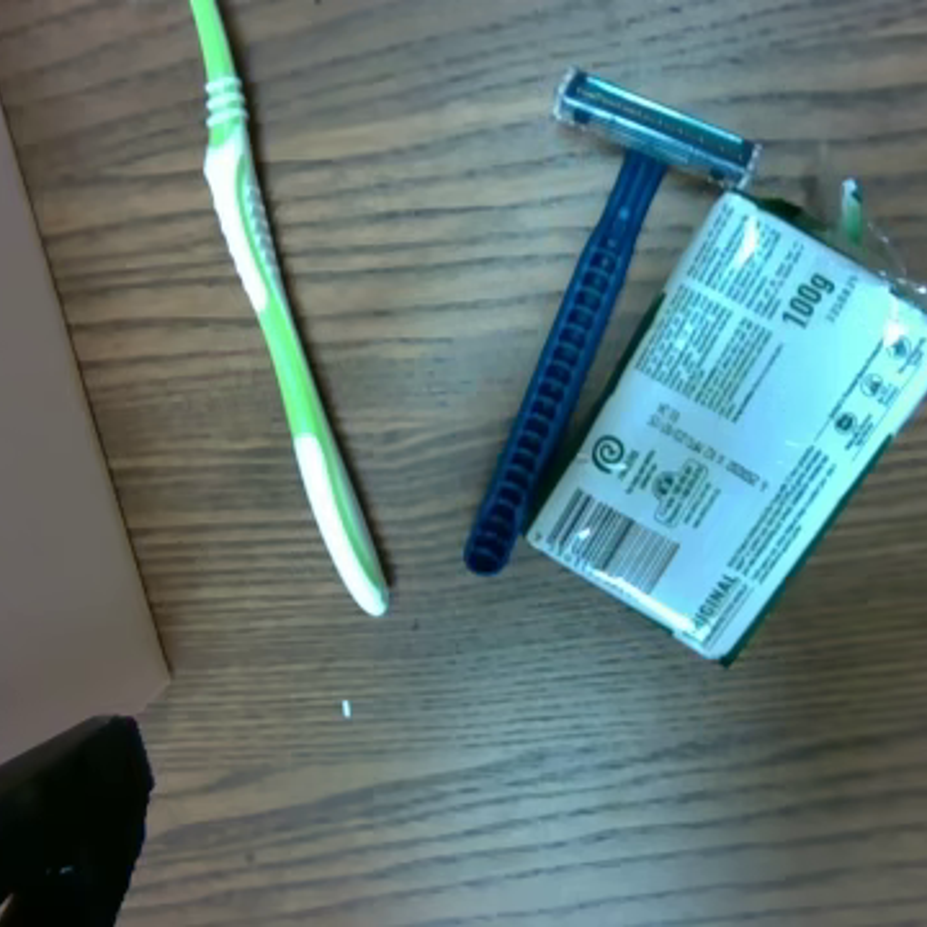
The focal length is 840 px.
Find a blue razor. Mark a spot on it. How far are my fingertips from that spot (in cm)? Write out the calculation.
Where the fingertips would meet: at (528, 767), depth ≈ 9.5 cm
Blue razor: at (668, 140), depth ≈ 17.2 cm
Forward = object depth - fingertip depth = 17.2 - 9.5 = 7.7 cm
Right of the fingertips ≈ 2.9 cm
Down from the fingertips ≈ -10.1 cm
Total distance = √(forward² + right² + down²) = √(7.7² + 2.9² + (-10.1)²) = 13.0 cm
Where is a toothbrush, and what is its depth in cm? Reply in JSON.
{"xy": [233, 176], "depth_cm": 18.9}
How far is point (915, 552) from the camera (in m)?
0.201
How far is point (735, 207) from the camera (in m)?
0.163
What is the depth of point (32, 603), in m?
0.180
